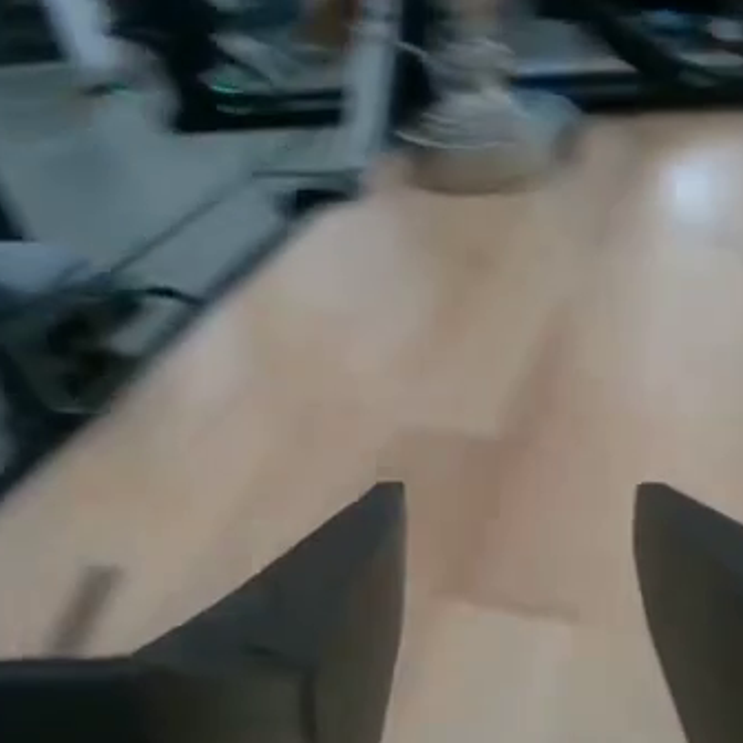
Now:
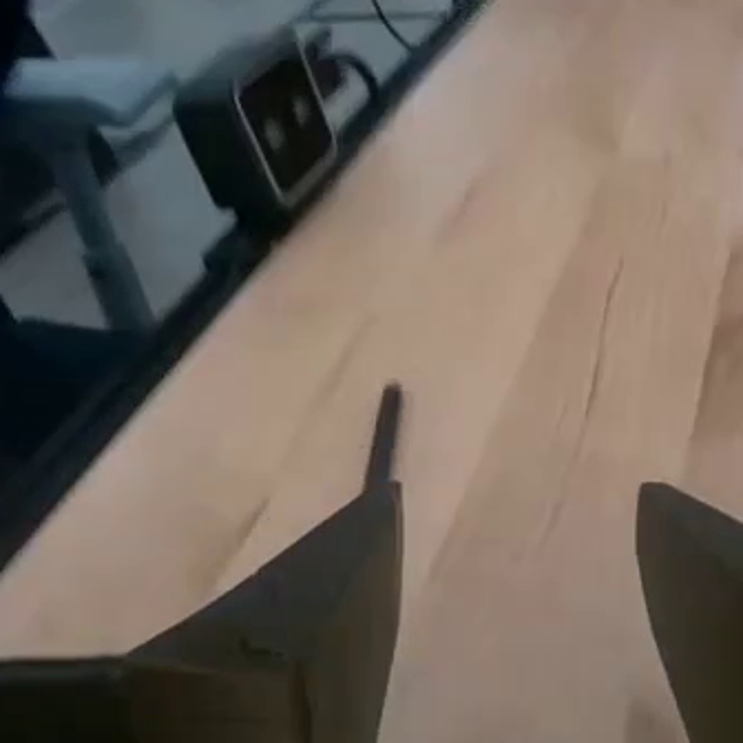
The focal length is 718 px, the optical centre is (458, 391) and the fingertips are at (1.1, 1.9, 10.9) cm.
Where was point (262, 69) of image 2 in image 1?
[59, 321]
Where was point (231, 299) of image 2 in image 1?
[18, 483]
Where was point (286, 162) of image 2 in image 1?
[73, 380]
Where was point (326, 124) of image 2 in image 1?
[110, 351]
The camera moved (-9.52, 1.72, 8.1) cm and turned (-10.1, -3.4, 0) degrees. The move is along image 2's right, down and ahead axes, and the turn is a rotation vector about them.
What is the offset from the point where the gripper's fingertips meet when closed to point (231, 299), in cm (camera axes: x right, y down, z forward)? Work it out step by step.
In image 1: (18, 483)
Lens distortion: small
With the camera's turn undone = (18, 483) rotated by (10.1, 3.4, 0) degrees = (77, 355)
Shift in x = 77 − 231 = -154 px
Pixels from centre = 77 − 458 = -381 px
Depth = (focal length × move right − pixels from centre × move ahead) ÷ shift = (718 × (-9.52) − (-381) × 8.1) ÷ (-154) = (-6835.36 − (-3086.1)) ÷ (-154) = -3749.26 ÷ (-154) = 24.3 cm
Right of the camera = (x − centre x) × depth ÷ focal length = (231 − 458) × 24.3 ÷ 718 = -7.7 cm
Down from the camera = (y − centre y) × depth ÷ focal length = (299 − 391) × 24.3 ÷ 718 = -3.1 cm
From the fingertips = (right, down, depth) − fingertips = (-7.7, -3.1, 24.3) − (1.1, 1.9, 10.9) = (-8.8, -5.0, 13.4) cm
If I closed now, would that point be between the fingertips? no
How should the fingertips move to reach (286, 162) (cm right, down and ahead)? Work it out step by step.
In image 1: (73, 380)
Lens distortion: small
With the camera's turn undone = (73, 380) rotated by (10.1, 3.4, 0) degrees = (120, 254)
Shift in x = 120 − 286 = -166 px
Pixels from centre = 120 − 458 = -338 px
Depth = (focal length × move right − pixels from centre × move ahead) ÷ shift = (718 × (-9.52) − (-338) × 8.1) ÷ (-166) = (-6835.36 − (-2737.8)) ÷ (-166) = -4097.56 ÷ (-166) = 24.7 cm
Right of the camera = (x − centre x) × depth ÷ focal length = (286 − 458) × 24.7 ÷ 718 = -5.9 cm
Down from the camera = (y − centre y) × depth ÷ focal length = (162 − 391) × 24.7 ÷ 718 = -7.9 cm
From the fingertips = (right, down, depth) − fingertips = (-5.9, -7.9, 24.7) − (1.1, 1.9, 10.9) = (-7.0, -9.8, 13.8) cm
If I closed now, would that point be between the fingertips? no
